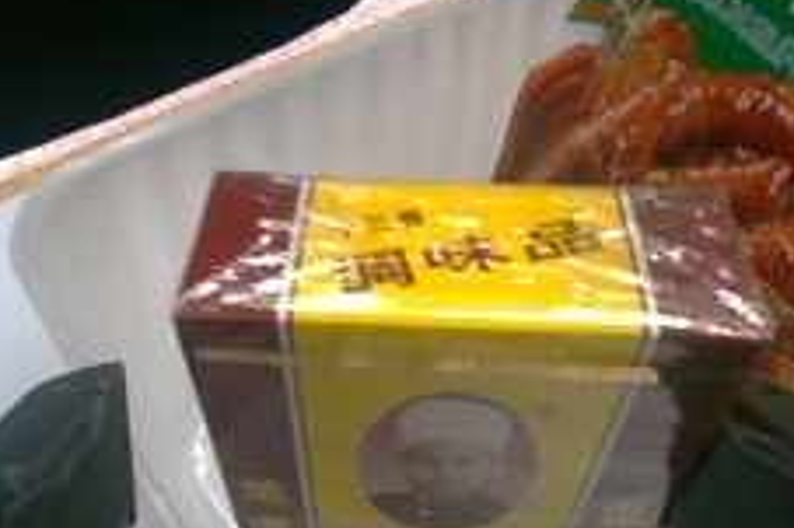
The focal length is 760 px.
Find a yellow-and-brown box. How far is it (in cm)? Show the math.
Location: (473, 347)
Opposite edges: (206, 425), (696, 443)
Size in the image = √((696 − 206)² + (443 − 425)²) = 490 px
Real size ≈ 5.4 cm
Depth = focal length × real size ÷ size in the image = 760 × 5.4 ÷ 490 = 8.4 cm
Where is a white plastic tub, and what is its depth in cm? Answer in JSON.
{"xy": [390, 106], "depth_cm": 19.8}
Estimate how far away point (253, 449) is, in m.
0.097
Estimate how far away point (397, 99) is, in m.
0.198
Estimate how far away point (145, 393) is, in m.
0.198
